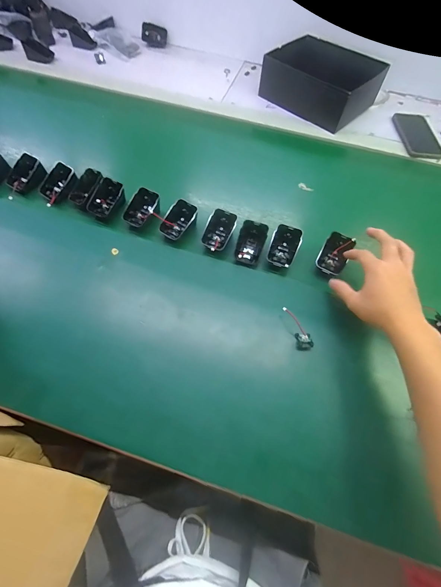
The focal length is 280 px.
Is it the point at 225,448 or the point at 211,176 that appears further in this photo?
the point at 211,176

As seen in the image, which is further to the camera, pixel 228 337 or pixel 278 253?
pixel 278 253

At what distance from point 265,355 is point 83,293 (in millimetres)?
296

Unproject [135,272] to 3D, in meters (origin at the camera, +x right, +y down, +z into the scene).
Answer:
(-0.137, -0.034, 0.458)

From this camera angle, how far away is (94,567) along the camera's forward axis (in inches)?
14.79

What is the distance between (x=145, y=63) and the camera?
2.540 feet

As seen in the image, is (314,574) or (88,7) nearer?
(314,574)

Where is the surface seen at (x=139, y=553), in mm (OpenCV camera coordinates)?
(-114, 368, 402)

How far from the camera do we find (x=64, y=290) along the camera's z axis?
0.45m

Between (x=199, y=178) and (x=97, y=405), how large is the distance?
87.9cm

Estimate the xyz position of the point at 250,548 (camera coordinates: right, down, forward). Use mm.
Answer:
(42, 353, 393)

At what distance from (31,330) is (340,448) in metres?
0.47

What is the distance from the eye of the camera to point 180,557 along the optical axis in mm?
381

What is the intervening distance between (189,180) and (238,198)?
0.19 m

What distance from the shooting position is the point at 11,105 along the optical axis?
2.907ft

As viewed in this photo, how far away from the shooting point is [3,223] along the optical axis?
484mm

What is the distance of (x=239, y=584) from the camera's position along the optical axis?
359 mm

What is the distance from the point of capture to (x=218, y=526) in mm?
419

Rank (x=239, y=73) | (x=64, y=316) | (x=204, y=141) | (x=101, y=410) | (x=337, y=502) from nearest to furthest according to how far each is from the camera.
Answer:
(x=337, y=502), (x=101, y=410), (x=64, y=316), (x=239, y=73), (x=204, y=141)

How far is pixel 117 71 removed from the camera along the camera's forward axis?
0.76 m

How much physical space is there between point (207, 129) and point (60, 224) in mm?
583

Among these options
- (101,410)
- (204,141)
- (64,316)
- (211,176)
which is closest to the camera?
(101,410)

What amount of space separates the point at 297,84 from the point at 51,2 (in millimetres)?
1080
